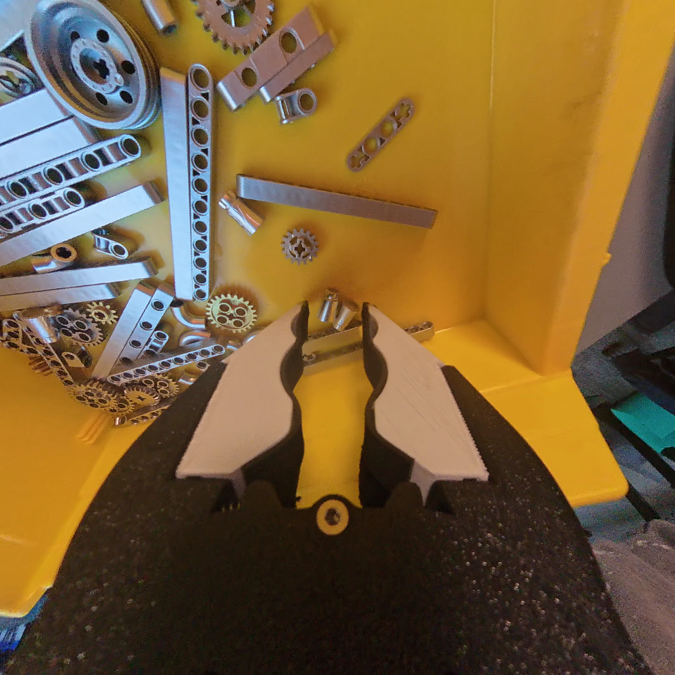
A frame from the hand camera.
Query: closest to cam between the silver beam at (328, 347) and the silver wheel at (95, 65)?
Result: The silver wheel.
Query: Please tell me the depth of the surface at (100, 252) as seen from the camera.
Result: 12.2 cm.
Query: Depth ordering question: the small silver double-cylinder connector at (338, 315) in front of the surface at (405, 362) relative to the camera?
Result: No.
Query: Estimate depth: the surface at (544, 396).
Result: 13.6 cm.
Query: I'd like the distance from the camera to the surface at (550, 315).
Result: 12.1 cm.
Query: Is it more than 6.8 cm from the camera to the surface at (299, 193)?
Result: Yes.
